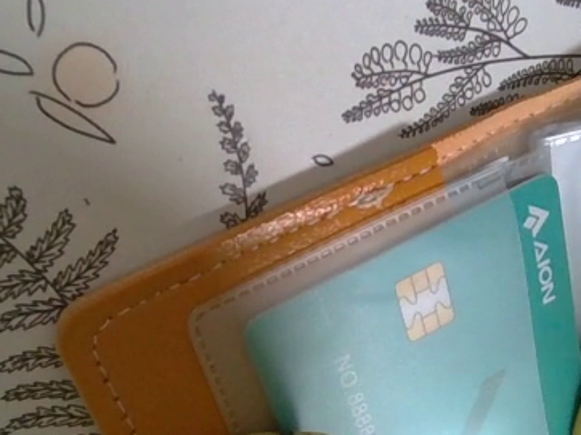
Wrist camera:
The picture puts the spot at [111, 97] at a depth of 73 millimetres.
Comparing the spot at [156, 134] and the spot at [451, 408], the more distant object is the spot at [451, 408].
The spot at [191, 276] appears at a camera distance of 81 millimetres.
